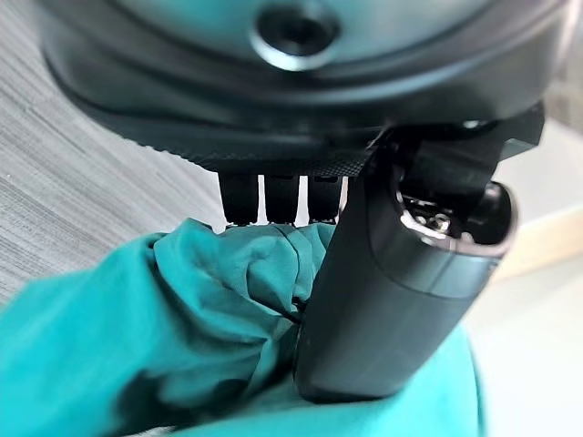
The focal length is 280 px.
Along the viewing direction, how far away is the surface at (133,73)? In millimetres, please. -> That's 51 millimetres.
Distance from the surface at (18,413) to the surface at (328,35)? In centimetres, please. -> Somewhere around 14.2 centimetres.
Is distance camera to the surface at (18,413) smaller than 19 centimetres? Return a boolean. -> True
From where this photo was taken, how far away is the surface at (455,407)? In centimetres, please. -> Roughly 10.4 centimetres from the viewpoint.
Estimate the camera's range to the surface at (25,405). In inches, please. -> 3.5 inches or so.
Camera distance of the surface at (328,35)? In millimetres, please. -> Somewhere near 47 millimetres.
